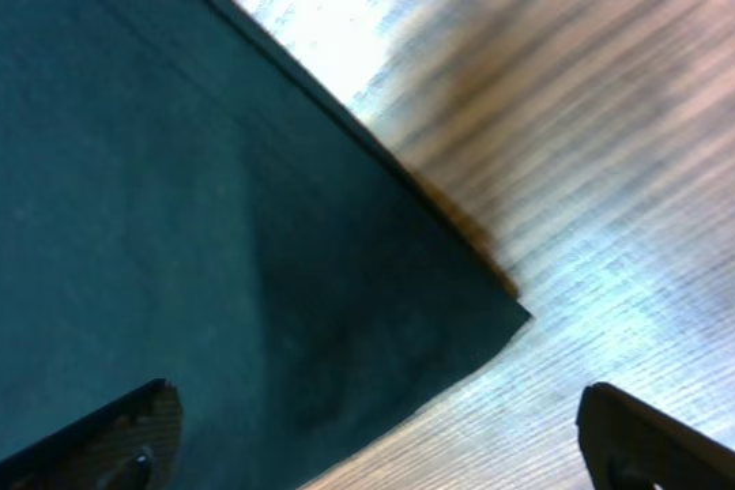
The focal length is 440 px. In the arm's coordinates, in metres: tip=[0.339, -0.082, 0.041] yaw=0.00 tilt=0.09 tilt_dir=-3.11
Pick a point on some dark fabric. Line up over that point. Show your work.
Dark fabric: pixel (199, 242)
Spot straight below the gripper: (393, 289)
Gap right in the image ≈ -0.062 m
Gap up in the image ≈ 0.013 m
Image right, in the arm's axes = (cos(yaw), sin(yaw)) = (cos(0.00), sin(0.00)) = (1.000, 0.000)
Image up, in the arm's axes = (-sin(yaw), cos(yaw)) = (0.000, 1.000)
Move = gap right × image right + gap up × image up = -0.062 × (1.000, 0.000) + 0.013 × (0.000, 1.000) = (-0.062, 0.013) m
Target = tip + move = (0.339, -0.082) + (-0.062, 0.013) = (0.277, -0.069) m
Length of the move = √((-0.062)² + 0.013²) = 0.063 m
Lined up already (within 0.02 m)? 0.063 ≥ 0.02, so no
